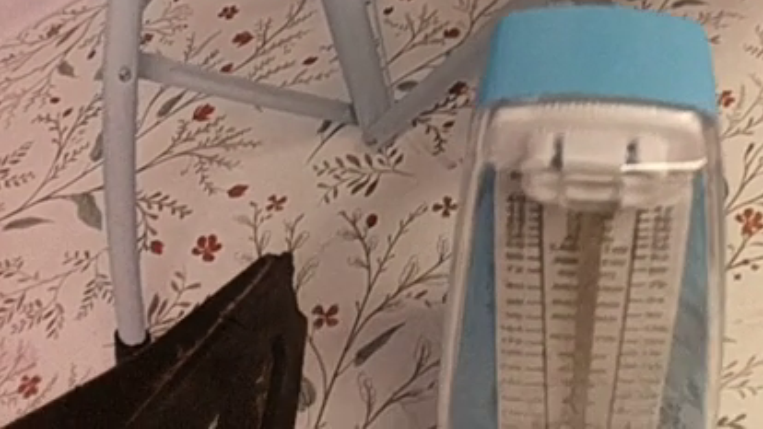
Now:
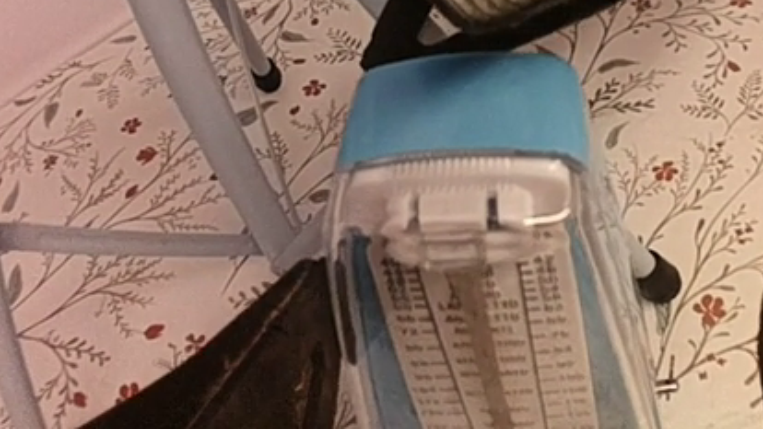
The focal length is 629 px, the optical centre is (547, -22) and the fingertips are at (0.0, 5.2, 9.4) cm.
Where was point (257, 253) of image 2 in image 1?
[352, 122]
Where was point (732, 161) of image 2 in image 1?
out of view
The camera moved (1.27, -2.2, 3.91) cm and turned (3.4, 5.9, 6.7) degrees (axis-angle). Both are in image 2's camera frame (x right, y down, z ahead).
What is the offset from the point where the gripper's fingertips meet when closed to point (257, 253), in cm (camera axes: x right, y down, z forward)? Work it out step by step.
Same point in image 1: (352, 122)
Lens distortion: too large to triangulate
Depth by eye: about 25.1 cm
Right of the camera: about -13.4 cm
Down from the camera: about 12.7 cm
Offset = (right, down, depth) - fingertips = (-13.4, 12.7, 25.1) - (0.0, 5.2, 9.4) = (-13.4, 7.5, 15.7) cm
Would the fingertips close on that exact spot? no
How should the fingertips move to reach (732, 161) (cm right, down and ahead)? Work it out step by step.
Same point in image 1: out of view, so can't triangulate
Depth by eye: about 32.7 cm
Right of the camera: about 10.2 cm
Down from the camera: about 10.1 cm
Offset = (right, down, depth) - fingertips = (10.2, 10.1, 32.7) - (0.0, 5.2, 9.4) = (10.2, 4.9, 23.3) cm
Would the fingertips close on that exact spot? no
